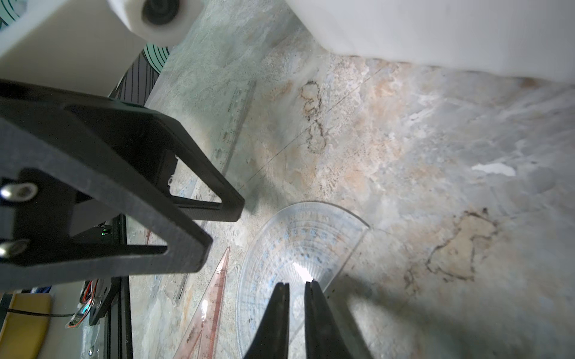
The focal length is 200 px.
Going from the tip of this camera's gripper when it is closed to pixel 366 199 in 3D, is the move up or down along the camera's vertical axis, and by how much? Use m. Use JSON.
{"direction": "up", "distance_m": 0.040}

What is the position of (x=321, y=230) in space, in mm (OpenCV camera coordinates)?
(15, 26, 106)

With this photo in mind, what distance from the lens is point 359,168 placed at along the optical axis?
0.334 ft

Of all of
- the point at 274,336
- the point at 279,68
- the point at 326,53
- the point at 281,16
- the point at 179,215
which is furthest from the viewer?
the point at 281,16

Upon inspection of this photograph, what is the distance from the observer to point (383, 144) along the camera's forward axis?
0.318 ft

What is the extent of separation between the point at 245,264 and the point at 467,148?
131 millimetres

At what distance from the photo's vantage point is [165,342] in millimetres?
171

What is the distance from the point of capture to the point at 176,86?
355 millimetres

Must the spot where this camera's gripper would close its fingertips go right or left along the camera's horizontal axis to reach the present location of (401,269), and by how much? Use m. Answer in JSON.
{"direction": "right", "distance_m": 0.043}

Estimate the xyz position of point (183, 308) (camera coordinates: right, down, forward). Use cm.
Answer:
(-9.1, 10.1, 16.7)

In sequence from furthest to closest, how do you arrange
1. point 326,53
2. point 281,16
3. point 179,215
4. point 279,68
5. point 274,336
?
point 281,16 → point 279,68 → point 326,53 → point 179,215 → point 274,336

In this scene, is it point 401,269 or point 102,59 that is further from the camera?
point 102,59

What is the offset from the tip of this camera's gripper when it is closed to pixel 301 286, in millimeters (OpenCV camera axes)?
(4, 3, 11)

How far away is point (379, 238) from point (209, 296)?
12.9 cm

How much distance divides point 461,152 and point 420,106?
1.01 inches

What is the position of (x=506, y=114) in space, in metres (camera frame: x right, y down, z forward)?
(0.078, -0.021, 0.073)

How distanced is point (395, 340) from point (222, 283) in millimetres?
112

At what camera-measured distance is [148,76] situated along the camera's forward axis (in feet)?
1.62

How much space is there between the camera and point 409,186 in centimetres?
8.6

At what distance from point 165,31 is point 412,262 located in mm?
149

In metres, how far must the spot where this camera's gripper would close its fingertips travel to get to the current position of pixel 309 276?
0.01

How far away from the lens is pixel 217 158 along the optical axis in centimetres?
19.2

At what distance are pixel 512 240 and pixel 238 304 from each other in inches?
5.36

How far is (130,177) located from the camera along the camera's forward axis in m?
0.08

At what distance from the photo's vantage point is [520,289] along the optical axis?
0.06 meters

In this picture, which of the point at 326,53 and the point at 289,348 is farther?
the point at 326,53

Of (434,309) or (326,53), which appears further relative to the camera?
(326,53)
